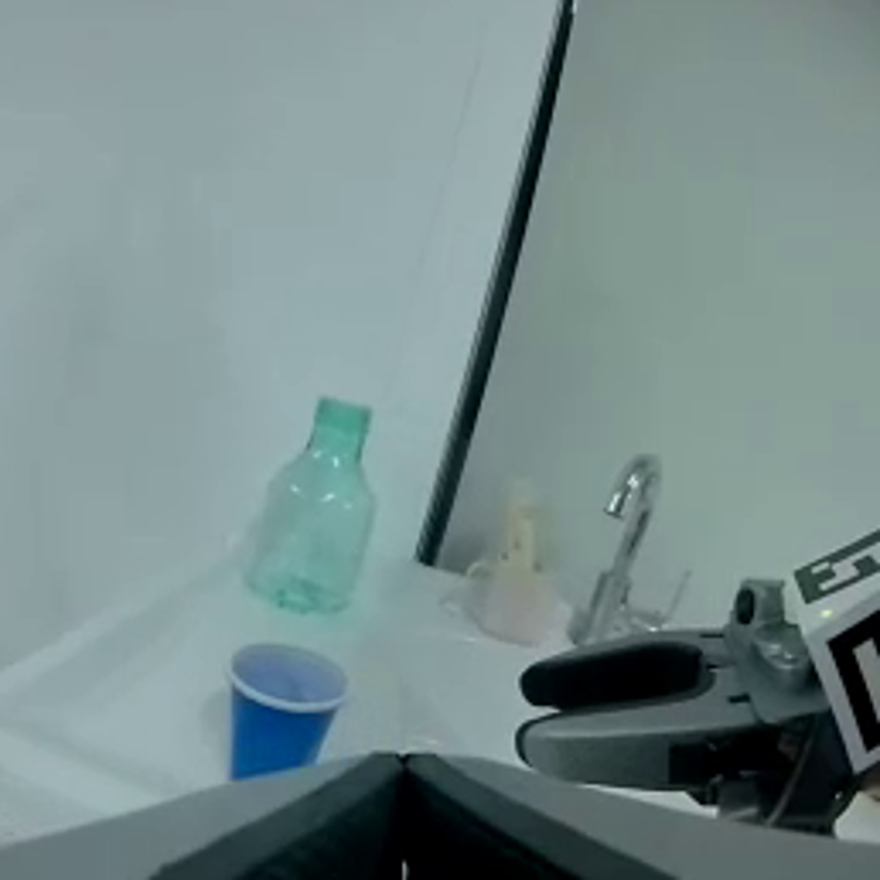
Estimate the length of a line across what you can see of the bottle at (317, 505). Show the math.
Real size ≈ 11.8 cm
Endpoints: (270, 494), (372, 519)
Size in the image = √((372 − 270)² + (519 − 494)²) = 105 px
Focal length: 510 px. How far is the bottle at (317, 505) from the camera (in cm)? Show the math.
Depth = focal length × real size / size in the image = 510 × 11.8 / 105 = 57.3 cm
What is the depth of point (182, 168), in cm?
68.1
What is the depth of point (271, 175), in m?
0.669
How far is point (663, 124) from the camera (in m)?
0.733
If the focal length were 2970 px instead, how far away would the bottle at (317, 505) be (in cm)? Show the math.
Depth = focal length × real size / size in the image = 2970 × 11.8 / 105 = 333.8 cm
